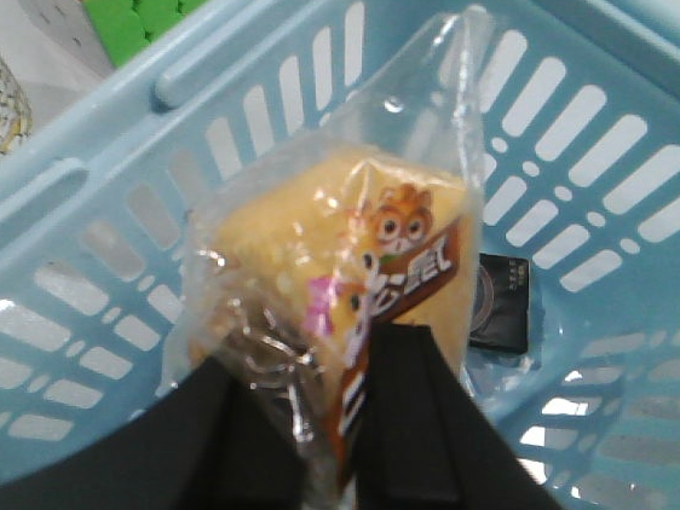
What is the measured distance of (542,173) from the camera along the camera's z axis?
284mm

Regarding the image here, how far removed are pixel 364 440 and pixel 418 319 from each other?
0.120 feet

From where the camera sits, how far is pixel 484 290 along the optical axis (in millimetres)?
324

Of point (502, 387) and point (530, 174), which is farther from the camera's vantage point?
point (502, 387)

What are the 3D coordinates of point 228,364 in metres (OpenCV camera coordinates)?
(-0.018, 0.018, 0.098)

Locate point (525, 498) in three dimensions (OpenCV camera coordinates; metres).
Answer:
(0.022, 0.029, 0.073)

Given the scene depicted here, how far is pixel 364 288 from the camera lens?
10.1cm

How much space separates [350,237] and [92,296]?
166mm

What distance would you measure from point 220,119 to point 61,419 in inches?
6.76

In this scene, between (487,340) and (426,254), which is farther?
(487,340)

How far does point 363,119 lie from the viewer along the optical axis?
15.4cm

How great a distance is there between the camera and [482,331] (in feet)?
1.045

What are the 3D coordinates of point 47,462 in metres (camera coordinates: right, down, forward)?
(-0.141, 0.100, 0.291)

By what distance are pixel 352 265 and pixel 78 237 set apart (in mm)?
134

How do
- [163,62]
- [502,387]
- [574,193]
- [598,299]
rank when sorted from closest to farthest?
[163,62] → [574,193] → [598,299] → [502,387]

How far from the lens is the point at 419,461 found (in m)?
0.077

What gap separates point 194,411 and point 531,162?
23.8cm

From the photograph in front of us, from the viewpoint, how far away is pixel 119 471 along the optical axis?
0.232 ft

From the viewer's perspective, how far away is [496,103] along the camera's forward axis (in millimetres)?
269

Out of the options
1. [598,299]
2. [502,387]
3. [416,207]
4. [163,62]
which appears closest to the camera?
[416,207]

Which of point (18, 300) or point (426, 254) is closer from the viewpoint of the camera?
point (426, 254)

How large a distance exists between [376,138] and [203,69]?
7.8 cm

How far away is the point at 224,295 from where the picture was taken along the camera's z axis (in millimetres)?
101
